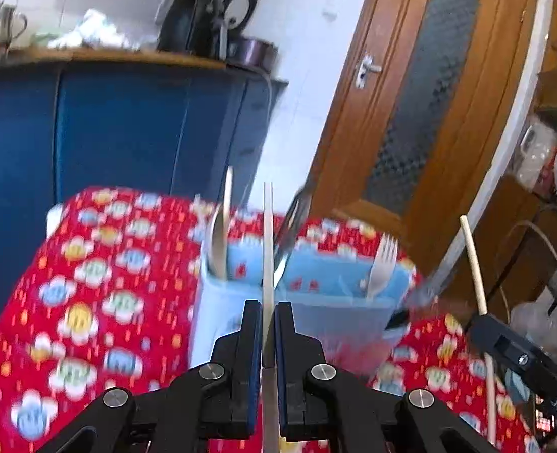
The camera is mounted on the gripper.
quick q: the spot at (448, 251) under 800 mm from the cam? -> no
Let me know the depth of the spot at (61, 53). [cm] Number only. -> 41.8
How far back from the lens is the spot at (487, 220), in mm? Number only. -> 1230
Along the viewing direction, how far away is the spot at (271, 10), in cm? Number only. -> 138.2
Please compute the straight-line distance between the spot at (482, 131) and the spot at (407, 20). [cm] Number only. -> 65.2
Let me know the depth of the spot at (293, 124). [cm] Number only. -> 158.9
